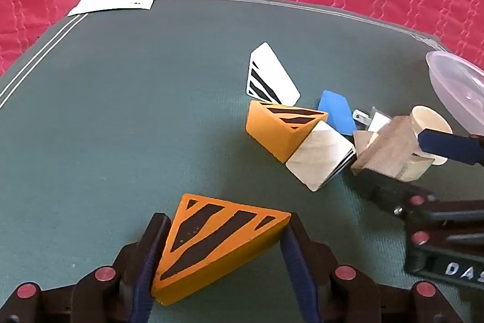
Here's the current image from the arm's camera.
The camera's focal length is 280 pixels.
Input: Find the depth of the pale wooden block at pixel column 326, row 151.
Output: 18.0 centimeters.
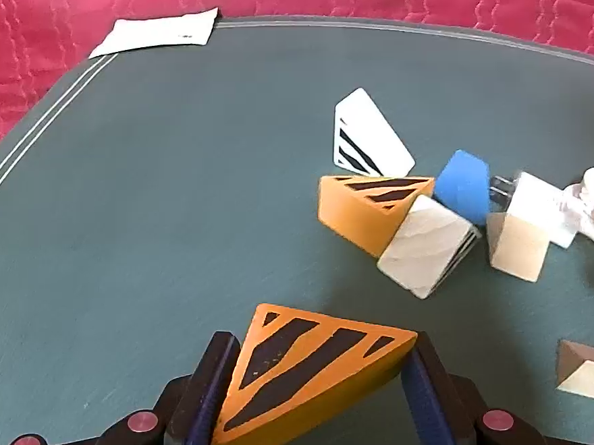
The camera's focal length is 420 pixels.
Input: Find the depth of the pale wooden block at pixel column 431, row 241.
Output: 18.7 centimeters.
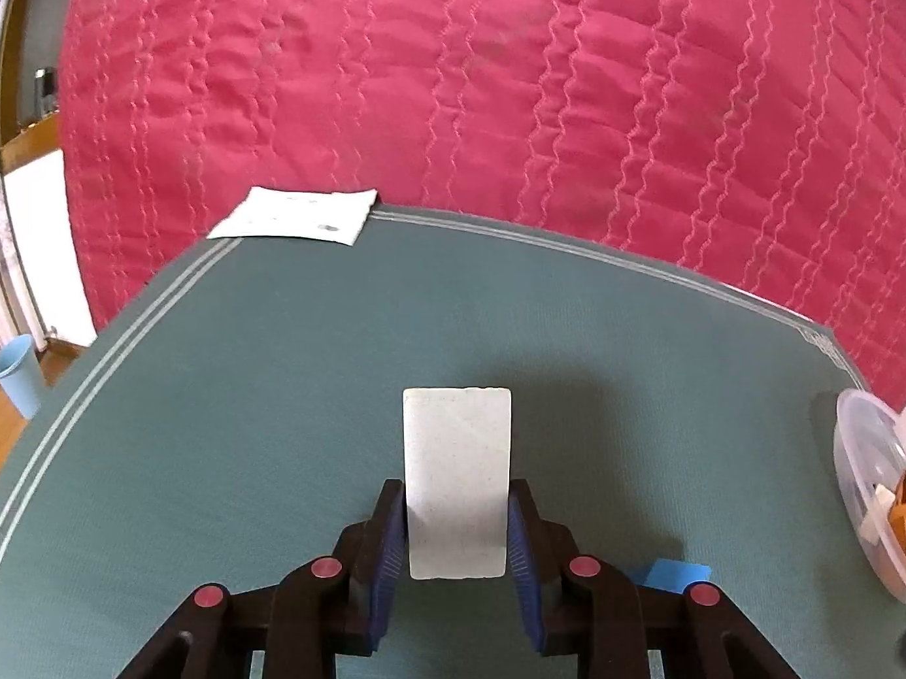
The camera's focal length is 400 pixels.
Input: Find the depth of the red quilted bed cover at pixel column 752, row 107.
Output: 26.4 centimeters.
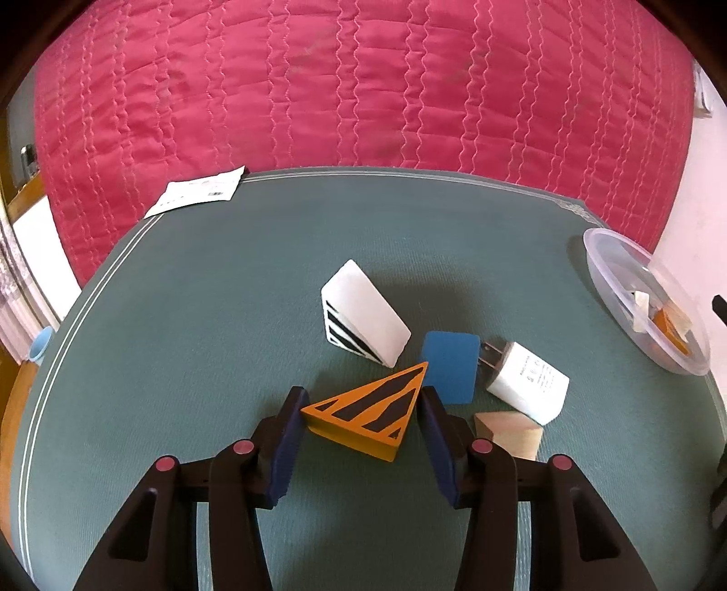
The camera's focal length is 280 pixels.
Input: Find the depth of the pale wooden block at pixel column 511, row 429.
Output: 11.1 centimeters.
